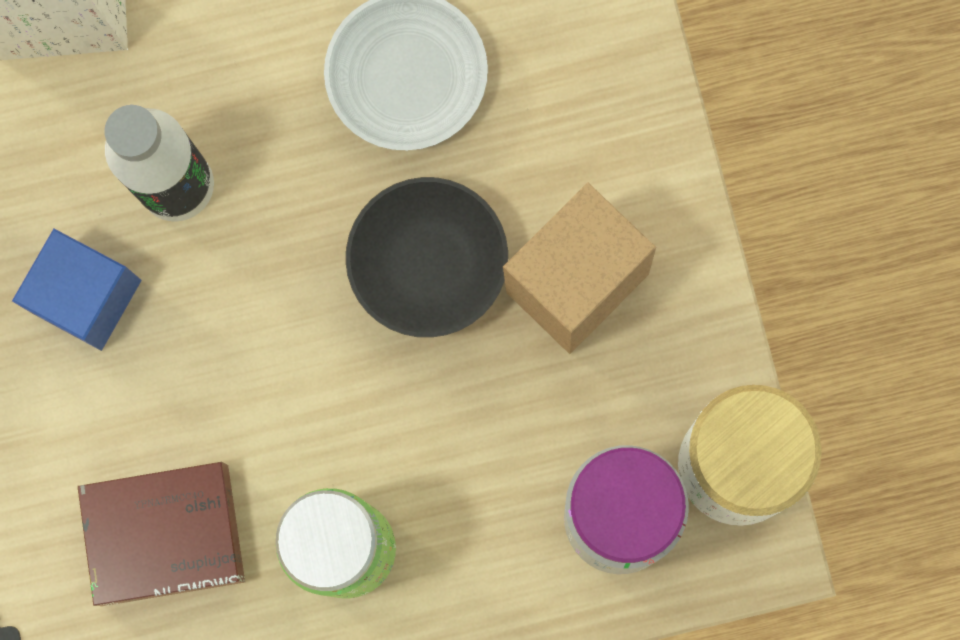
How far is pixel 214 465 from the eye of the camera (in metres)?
1.231

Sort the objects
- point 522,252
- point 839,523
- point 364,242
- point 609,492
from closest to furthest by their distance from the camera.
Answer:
point 609,492 → point 522,252 → point 364,242 → point 839,523

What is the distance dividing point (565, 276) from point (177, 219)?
26.4 centimetres

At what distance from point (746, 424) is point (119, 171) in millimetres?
388

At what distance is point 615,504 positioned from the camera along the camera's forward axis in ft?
3.618

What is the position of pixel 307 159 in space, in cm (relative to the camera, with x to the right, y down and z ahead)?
(-10.9, -10.1, 128.6)

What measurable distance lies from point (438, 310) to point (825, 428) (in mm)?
861

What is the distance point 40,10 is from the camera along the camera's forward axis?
1209mm

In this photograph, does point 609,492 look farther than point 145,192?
No

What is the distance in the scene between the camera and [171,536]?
1226mm

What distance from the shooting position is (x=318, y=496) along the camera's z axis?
1126 mm

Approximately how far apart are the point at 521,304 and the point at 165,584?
0.274 meters

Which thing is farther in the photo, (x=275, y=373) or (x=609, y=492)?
(x=275, y=373)

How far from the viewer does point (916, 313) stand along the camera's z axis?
204.5 cm

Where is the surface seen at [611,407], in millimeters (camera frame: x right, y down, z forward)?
(81, 54, 1256)

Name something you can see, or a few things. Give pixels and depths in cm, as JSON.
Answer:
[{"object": "cube", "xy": [77, 289], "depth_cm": 122.6}, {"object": "jar", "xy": [625, 509], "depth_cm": 110.2}]

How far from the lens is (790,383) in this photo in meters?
2.039

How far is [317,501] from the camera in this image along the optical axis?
112.6 cm
